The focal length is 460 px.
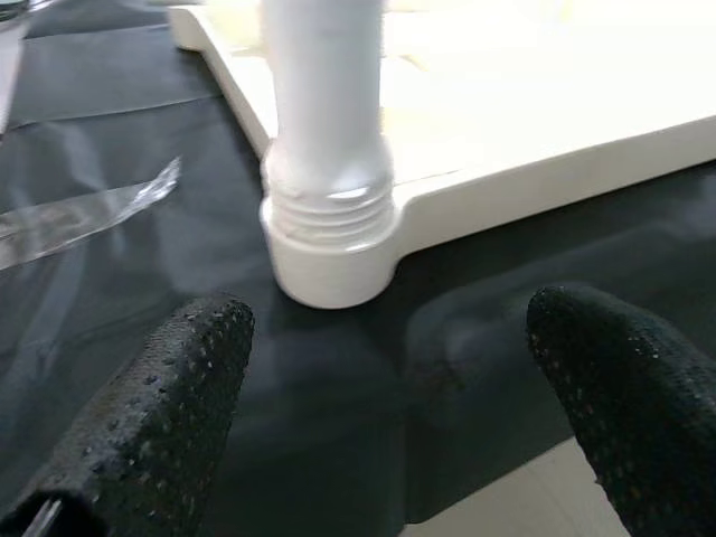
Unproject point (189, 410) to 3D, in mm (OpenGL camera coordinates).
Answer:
(-25, -20, -66)

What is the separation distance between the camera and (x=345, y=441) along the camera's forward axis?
0.507ft

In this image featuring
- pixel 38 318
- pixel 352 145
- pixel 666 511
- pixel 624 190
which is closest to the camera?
pixel 666 511

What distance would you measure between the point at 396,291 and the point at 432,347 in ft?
0.10

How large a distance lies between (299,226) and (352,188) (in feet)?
0.08

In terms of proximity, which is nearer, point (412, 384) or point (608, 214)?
point (412, 384)

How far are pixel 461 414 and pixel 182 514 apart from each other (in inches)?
4.90

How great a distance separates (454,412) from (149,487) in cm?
12.9

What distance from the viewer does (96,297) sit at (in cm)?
19.0

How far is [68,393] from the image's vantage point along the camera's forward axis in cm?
16.0

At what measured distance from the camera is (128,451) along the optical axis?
55 millimetres

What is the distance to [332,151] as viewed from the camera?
0.465ft

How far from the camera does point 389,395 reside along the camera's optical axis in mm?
161

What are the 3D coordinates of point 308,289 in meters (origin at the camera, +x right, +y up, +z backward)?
(-0.021, -0.007, -0.176)

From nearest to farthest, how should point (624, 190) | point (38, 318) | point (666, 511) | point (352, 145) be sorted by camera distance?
1. point (666, 511)
2. point (352, 145)
3. point (38, 318)
4. point (624, 190)

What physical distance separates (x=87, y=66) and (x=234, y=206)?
0.802ft

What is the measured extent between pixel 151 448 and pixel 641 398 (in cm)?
6.9

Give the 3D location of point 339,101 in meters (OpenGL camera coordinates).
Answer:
(-0.007, 0.049, -0.131)

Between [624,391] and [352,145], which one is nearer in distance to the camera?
[624,391]

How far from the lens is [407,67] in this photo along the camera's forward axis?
33.3 cm

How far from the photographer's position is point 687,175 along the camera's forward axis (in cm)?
25.0

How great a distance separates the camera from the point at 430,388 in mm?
163

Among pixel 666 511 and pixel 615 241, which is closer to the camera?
pixel 666 511
